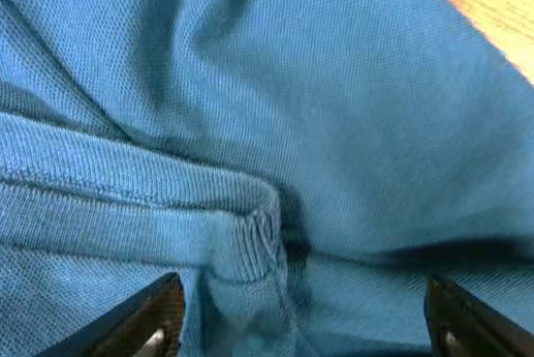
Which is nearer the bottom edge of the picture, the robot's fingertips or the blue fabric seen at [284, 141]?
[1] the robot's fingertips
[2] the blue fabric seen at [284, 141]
1
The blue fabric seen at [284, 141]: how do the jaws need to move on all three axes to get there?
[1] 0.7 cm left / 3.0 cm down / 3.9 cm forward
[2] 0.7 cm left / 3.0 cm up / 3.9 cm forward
2
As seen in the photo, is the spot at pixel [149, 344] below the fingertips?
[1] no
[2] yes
2
